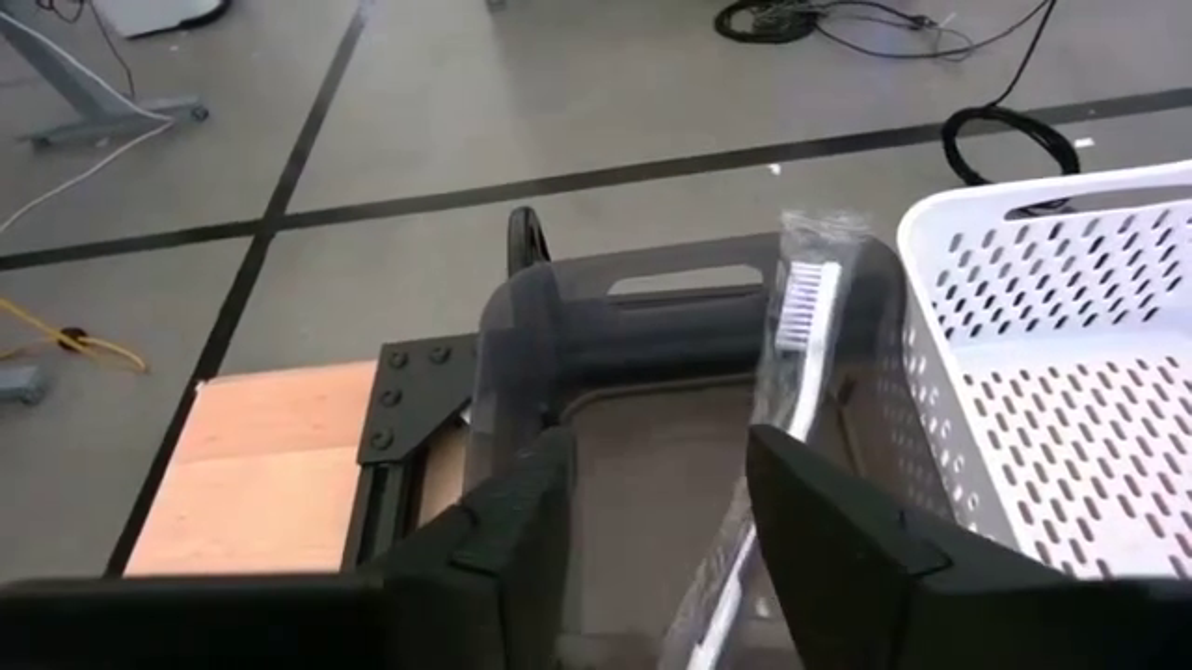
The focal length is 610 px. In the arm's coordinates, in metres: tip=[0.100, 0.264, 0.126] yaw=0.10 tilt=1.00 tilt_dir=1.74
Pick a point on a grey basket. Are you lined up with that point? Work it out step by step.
Grey basket: pixel (634, 326)
Spot straight below the gripper: (673, 616)
Error right in the picture: about -0.008 m
Error up in the picture: about 0.095 m
Picture right, in the arm's axes = (cos(yaw), sin(yaw)) = (cos(0.10), sin(0.10)) = (0.995, 0.100)
Picture up, in the arm's axes = (-sin(yaw), cos(yaw)) = (-0.100, 0.995)
Move = error right * picture right + error up * picture up = -0.008 * (0.995, 0.100) + 0.095 * (-0.100, 0.995) = (-0.017, 0.094) m
Goal = tip + move = (0.100, 0.264) + (-0.017, 0.094) = (0.083, 0.358) m
Distance to move = sqrt((-0.017)^2 + 0.094^2) = 0.096 m
Lined up (within 0.02 m)? 0.096 >= 0.02, so no
